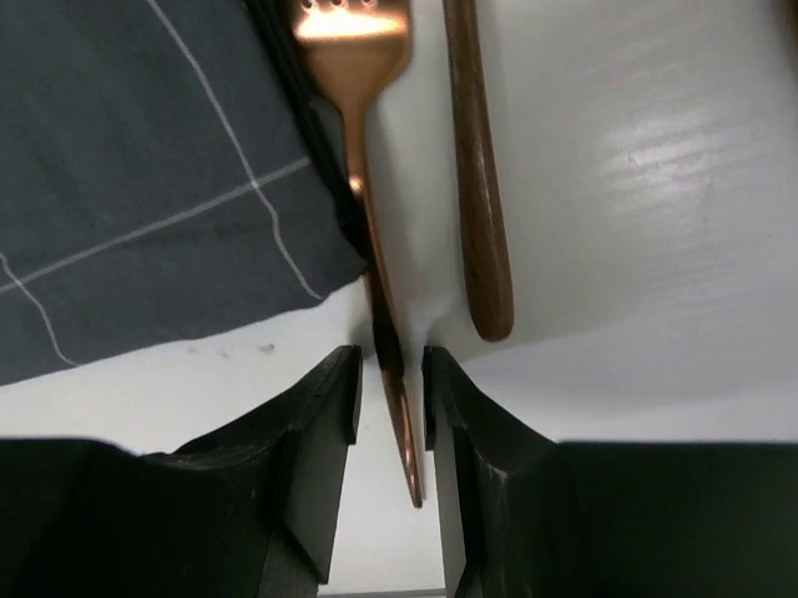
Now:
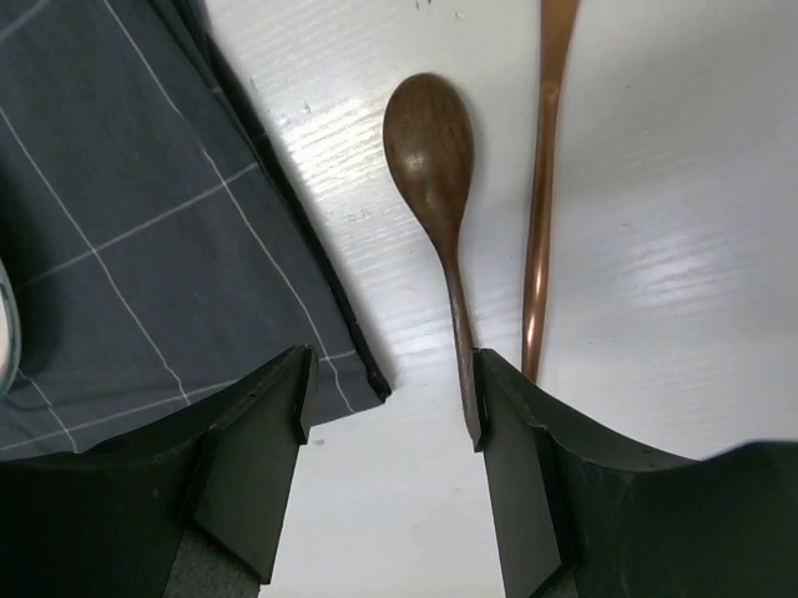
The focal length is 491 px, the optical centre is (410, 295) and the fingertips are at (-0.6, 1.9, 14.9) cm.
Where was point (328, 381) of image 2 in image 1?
[263, 236]
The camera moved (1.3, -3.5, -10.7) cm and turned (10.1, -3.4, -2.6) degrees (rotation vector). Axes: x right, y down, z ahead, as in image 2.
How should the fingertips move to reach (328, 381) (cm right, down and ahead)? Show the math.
Same point in image 1: (263, 236)
Lens distortion: small
Without the rotation = (263, 236) rotated by (-10.1, 3.4, 2.6) degrees = (296, 317)
Disparity in y = 317 - 381 = -64 px
Pixels from centre = 317 - 295 = 22 px
Depth = (focal length × move down - pixels from centre × move ahead) / disparity = (491 × (-3.5) - 22 × (-10.7)) / (-64) = (-1718.5 - (-235.4)) / (-64) = -1483.1 / (-64) = 23.2 cm
Right of the camera = (x - centre x) × depth / focal length = (328 - 410) × 23.2 / 491 = -3.9 cm
Down from the camera = (y - centre y) × depth / focal length = (381 - 295) × 23.2 / 491 = 4.1 cm
From the fingertips = (right, down, depth) - fingertips = (-3.9, 4.1, 23.2) - (-0.6, 1.9, 14.9) = (-3.3, 2.2, 8.3) cm
Would closing now pinch that exact spot? no
